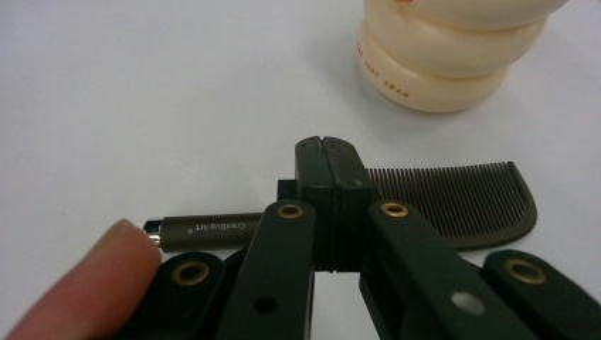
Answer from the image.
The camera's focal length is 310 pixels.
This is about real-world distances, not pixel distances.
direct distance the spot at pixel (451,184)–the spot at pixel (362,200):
12 cm
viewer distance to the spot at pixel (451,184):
18 cm
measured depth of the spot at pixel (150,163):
19 cm
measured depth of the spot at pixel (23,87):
22 cm
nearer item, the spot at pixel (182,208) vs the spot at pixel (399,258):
the spot at pixel (399,258)
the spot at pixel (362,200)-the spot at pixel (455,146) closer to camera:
the spot at pixel (362,200)
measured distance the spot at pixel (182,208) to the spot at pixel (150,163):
4 cm
